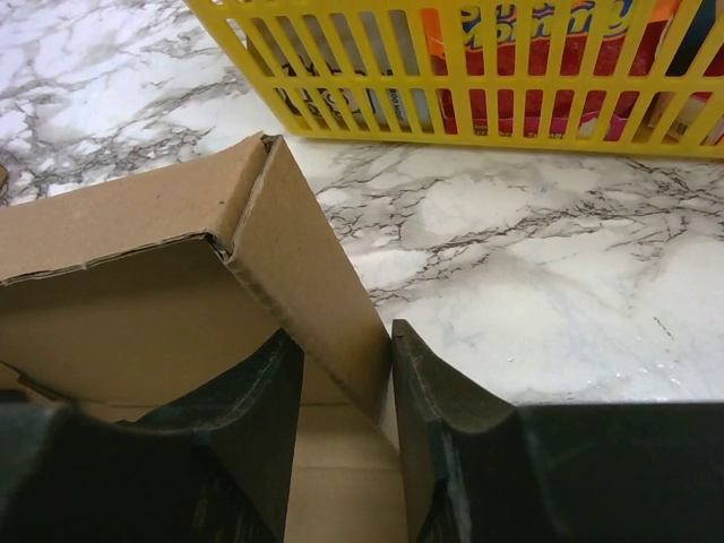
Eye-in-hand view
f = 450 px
Estimate how far from the lens the paper box at pixel 311,284 is.
The paper box at pixel 311,284 lies at roughly 4.5 in from the camera.

What's the z-distance of the spot at pixel 579,146 from the camera?
From the viewpoint of this photo, the spot at pixel 579,146 is 10.0 in away.

Between the spot at pixel 136,449 and the spot at pixel 468,92, which is at greater depth?
Given the spot at pixel 136,449 and the spot at pixel 468,92, the farther one from the lens is the spot at pixel 468,92.

Which one is closer to the lens, the spot at pixel 66,108 or the spot at pixel 284,192, in this image?
In this photo, of the spot at pixel 66,108 and the spot at pixel 284,192, the one closer to the camera is the spot at pixel 284,192.

